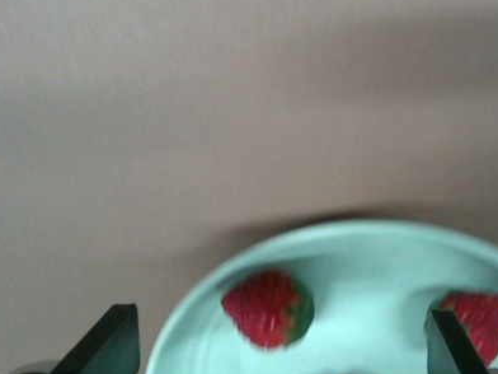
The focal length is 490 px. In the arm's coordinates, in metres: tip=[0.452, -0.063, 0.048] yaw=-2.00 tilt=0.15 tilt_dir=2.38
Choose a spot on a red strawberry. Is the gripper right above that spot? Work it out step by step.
Red strawberry: pixel (269, 307)
Spot straight below the gripper: (296, 270)
Offset right in the image ≈ -0.010 m
Offset up in the image ≈ -0.010 m
Image right, in the arm's axes = (cos(yaw), sin(yaw)) = (cos(-2.00), sin(-2.00)) = (-0.416, -0.909)
Image up, in the arm's axes = (-sin(yaw), cos(yaw)) = (0.909, -0.416)
Move = offset right × image right + offset up × image up = -0.010 × (-0.416, -0.909) + (-0.010) × (0.909, -0.416) = (-0.005, 0.013) m
Target = tip + move = (0.452, -0.063) + (-0.005, 0.013) = (0.447, -0.050) m
Distance to move = √((-0.005)² + 0.013²) = 0.014 m
Lined up (within 0.02 m)? 0.014 < 0.02, so yes
